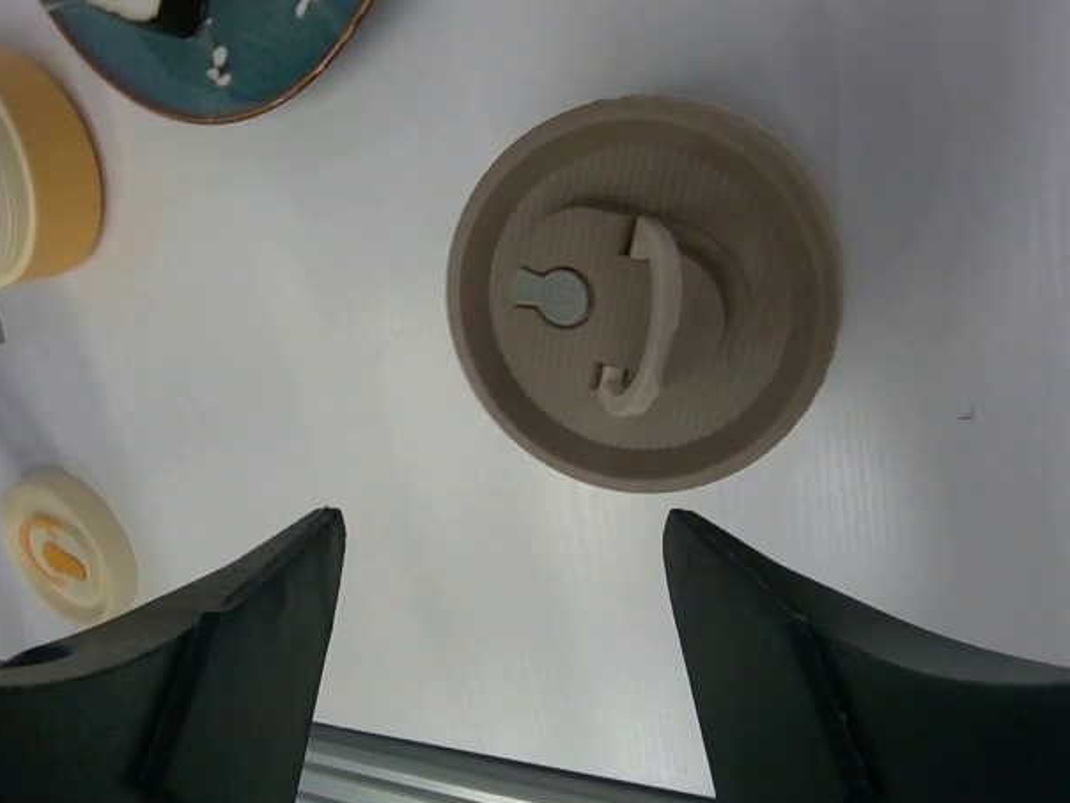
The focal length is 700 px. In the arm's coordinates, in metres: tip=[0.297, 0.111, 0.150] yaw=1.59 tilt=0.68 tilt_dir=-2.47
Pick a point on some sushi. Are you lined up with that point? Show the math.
Sushi: pixel (181, 25)
Where the gripper would land, going straight down: (619, 415)
Gap right in the image ≈ -0.201 m
Gap up in the image ≈ 0.131 m
Image right, in the arm's axes = (cos(yaw), sin(yaw)) = (cos(1.59), sin(1.59)) = (-0.019, 1.000)
Image up, in the arm's axes = (-sin(yaw), cos(yaw)) = (-1.000, -0.019)
Move = gap right * image right + gap up * image up = -0.201 * (-0.019, 1.000) + 0.131 * (-1.000, -0.019) = (-0.127, -0.203) m
Target = tip + move = (0.297, 0.111) + (-0.127, -0.203) = (0.170, -0.092) m
Distance to move = sqrt((-0.127)^2 + (-0.203)^2) = 0.239 m
Lined up (within 0.02 m)? 0.239 >= 0.02, so no
